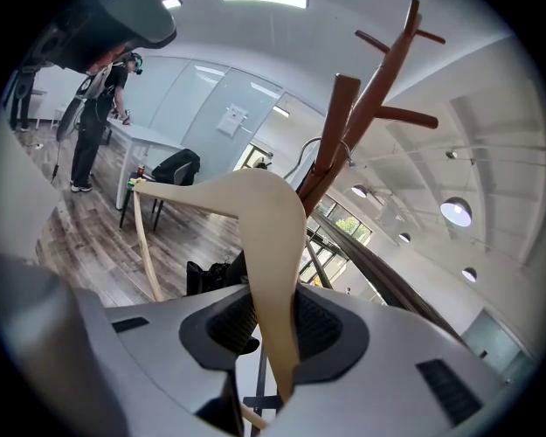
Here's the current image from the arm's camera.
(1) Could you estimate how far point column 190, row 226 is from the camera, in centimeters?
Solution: 153.7
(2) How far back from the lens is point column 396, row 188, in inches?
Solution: 134.7
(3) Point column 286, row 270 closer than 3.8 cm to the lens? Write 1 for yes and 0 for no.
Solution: 0
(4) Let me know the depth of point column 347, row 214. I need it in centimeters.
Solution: 549.9
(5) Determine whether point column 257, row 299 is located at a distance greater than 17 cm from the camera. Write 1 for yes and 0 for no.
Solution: 0
